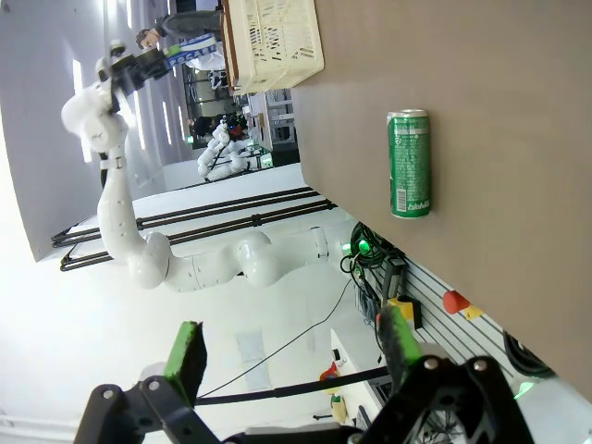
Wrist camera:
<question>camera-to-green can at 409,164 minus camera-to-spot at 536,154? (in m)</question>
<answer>0.160 m</answer>
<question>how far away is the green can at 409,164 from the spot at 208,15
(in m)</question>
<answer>2.583 m</answer>
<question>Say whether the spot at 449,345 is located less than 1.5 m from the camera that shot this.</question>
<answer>yes</answer>
